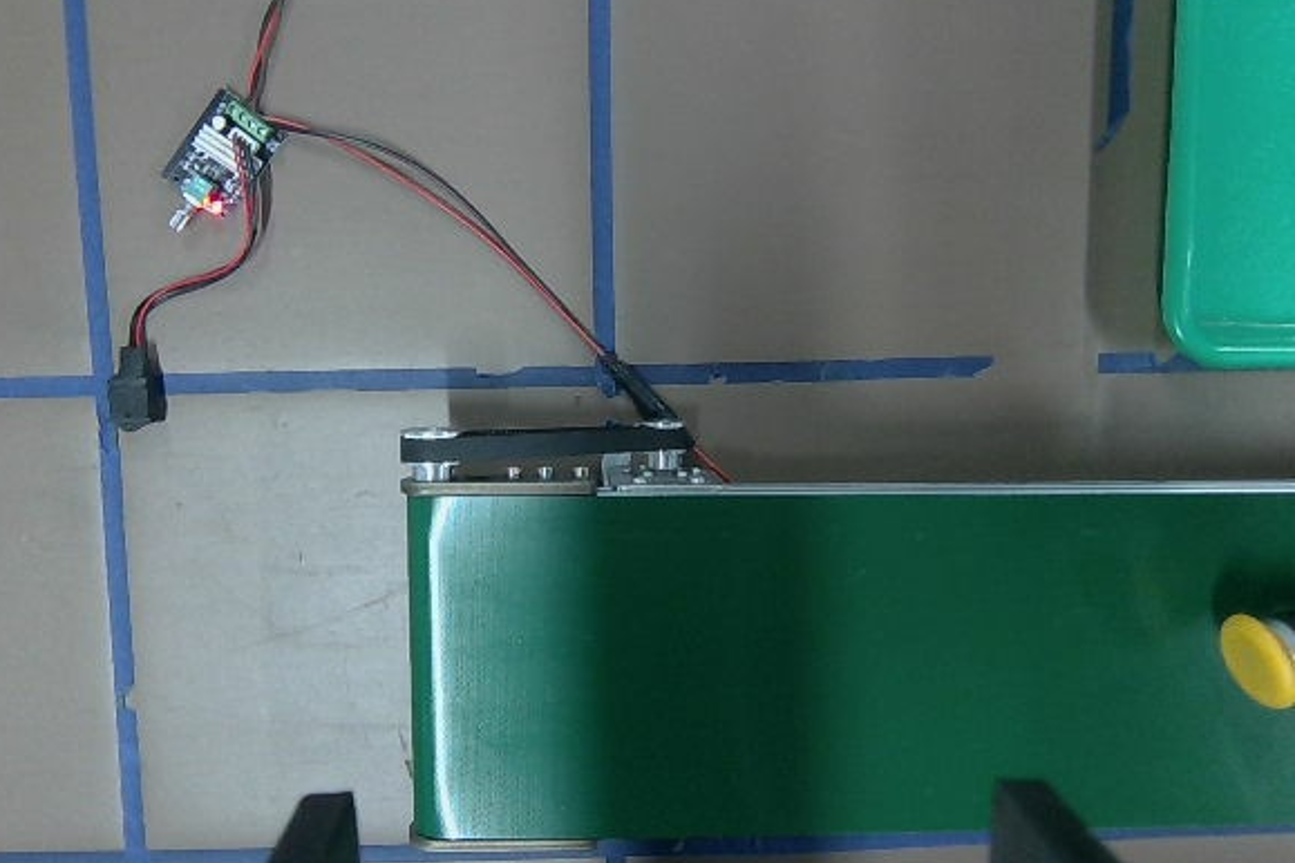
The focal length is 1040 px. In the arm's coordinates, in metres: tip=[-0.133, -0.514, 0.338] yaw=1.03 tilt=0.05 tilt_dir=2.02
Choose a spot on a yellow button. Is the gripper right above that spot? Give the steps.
Yellow button: pixel (1258, 656)
Going straight down, the gripper lands at: (602, 530)
Error right in the image ≈ 0.262 m
Error up in the image ≈ -0.052 m
Image right, in the arm's axes = (cos(yaw), sin(yaw)) = (cos(1.03), sin(1.03)) = (0.515, 0.857)
Image up, in the arm's axes = (-sin(yaw), cos(yaw)) = (-0.857, 0.515)
Move = error right · image right + error up · image up = 0.262 · (0.515, 0.857) + (-0.052) · (-0.857, 0.515) = (0.179, 0.198) m
Goal = tip + move = (-0.133, -0.514) + (0.179, 0.198) = (0.046, -0.316) m
Length of the move = √(0.179² + 0.198²) = 0.267 m
Lined up (within 0.02 m)? 0.267 ≥ 0.02, so no
